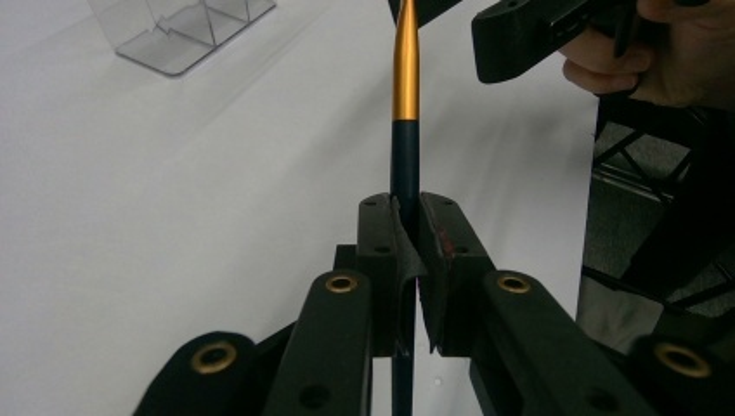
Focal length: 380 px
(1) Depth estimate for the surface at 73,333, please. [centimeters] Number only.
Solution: 16.1
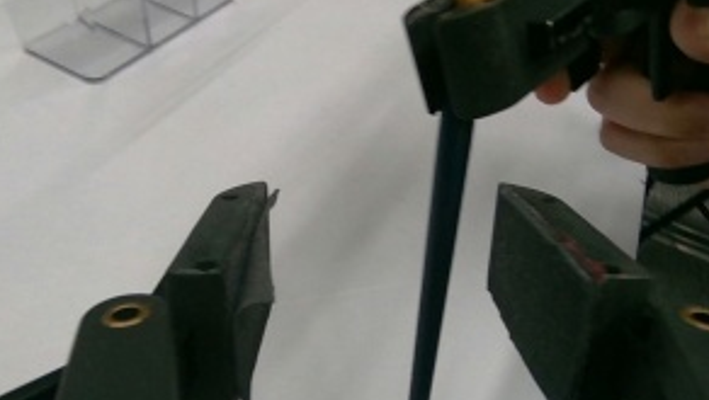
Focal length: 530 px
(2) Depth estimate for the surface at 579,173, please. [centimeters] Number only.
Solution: 28.5
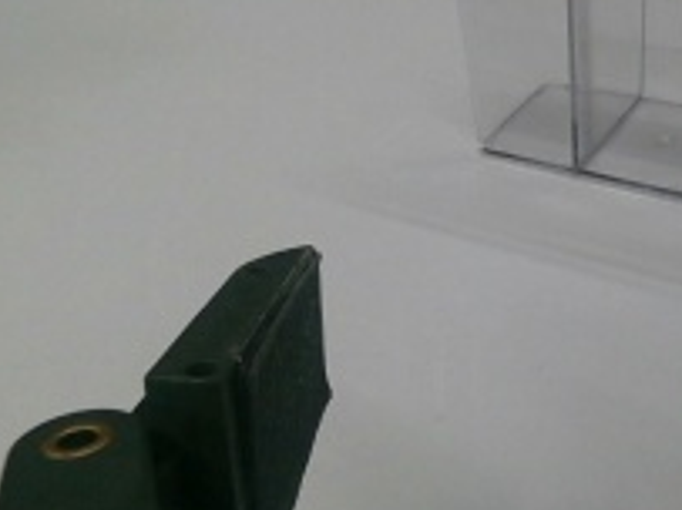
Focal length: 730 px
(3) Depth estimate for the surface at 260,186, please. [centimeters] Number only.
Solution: 28.9
